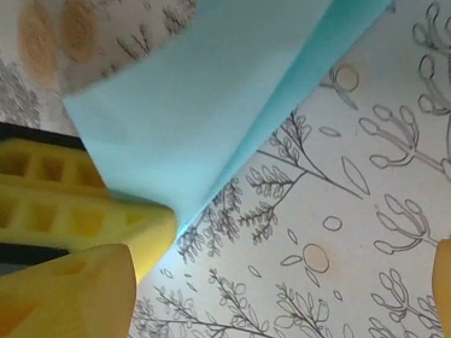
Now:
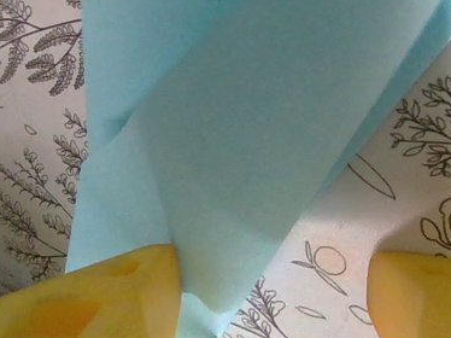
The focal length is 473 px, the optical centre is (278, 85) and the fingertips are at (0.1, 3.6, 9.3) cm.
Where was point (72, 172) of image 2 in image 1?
[170, 35]
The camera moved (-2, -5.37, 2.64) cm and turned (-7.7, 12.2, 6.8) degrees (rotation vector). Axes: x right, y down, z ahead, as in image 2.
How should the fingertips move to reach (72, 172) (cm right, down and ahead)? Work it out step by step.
Match in image 1: (170, 35)
Lens distortion: small
Corrected for the turn = (170, 35) rotated by (7.7, -12.2, -6.8) degrees = (43, -16)
Shift in y = -16 − 172 = -188 px
Pixels from centre = -16 − 85 = -101 px
Depth = (focal length × move down − pixels from centre × move ahead) / shift = (473 × (-5.37) − (-101) × 2.64) / (-188) = (-2540.01 − (-266.64)) / (-188) = -2273.37 / (-188) = 12.1 cm
Right of the camera = (x − centre x) × depth / focal length = (72 − 278) × 12.1 / 473 = -5.3 cm
Down from the camera = (y − centre y) × depth / focal length = (172 − 85) × 12.1 / 473 = 2.2 cm
From the fingertips = (right, down, depth) − fingertips = (-5.3, 2.2, 12.1) − (0.1, 3.6, 9.3) = (-5.4, -1.4, 2.8) cm
Would closing now pinch that exact spot? no
